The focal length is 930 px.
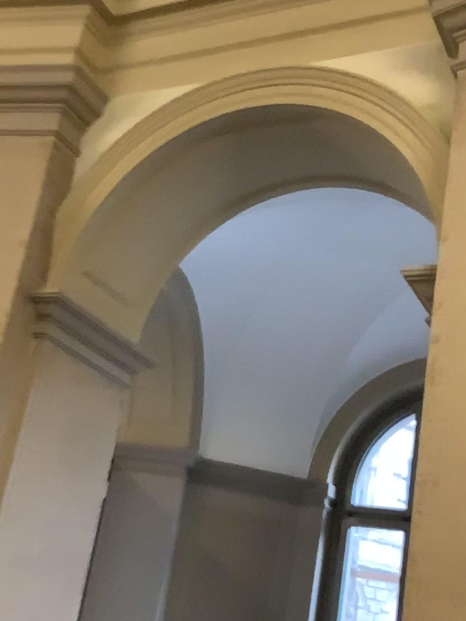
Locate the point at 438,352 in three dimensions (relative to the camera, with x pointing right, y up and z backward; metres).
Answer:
(0.66, -0.14, -3.03)

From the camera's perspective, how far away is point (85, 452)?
4.41m

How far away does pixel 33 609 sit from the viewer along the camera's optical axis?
3903 millimetres

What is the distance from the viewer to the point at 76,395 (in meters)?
4.39

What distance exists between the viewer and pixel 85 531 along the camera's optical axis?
4.40 metres

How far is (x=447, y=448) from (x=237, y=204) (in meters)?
2.14

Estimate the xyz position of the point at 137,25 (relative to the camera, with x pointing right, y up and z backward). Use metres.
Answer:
(-0.46, 1.36, -4.51)

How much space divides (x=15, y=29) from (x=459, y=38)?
7.31 feet

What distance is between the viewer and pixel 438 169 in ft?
11.3

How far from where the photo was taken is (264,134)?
14.0ft

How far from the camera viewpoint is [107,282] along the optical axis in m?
4.52

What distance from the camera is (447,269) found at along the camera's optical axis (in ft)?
10.2

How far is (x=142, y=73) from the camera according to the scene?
442 cm

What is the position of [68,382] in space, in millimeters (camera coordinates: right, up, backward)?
(-772, -339, -4339)
